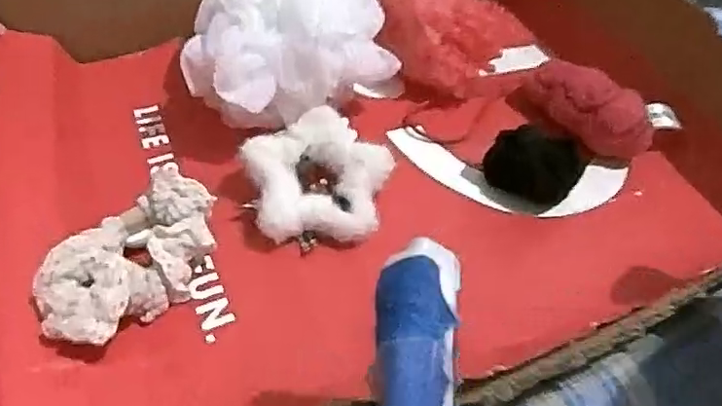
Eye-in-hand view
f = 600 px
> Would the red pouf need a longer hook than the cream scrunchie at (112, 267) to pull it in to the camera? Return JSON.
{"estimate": "yes"}
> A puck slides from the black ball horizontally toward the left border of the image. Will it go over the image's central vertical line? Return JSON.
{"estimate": "yes"}
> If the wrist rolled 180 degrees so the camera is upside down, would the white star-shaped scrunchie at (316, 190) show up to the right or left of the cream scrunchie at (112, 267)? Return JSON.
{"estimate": "left"}
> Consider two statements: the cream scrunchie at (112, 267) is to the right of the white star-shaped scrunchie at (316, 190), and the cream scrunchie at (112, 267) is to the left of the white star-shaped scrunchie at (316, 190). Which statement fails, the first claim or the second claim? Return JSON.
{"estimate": "the first claim"}
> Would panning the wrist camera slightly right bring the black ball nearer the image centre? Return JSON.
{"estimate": "yes"}
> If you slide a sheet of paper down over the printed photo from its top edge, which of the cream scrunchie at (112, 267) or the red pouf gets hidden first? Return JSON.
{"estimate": "the red pouf"}
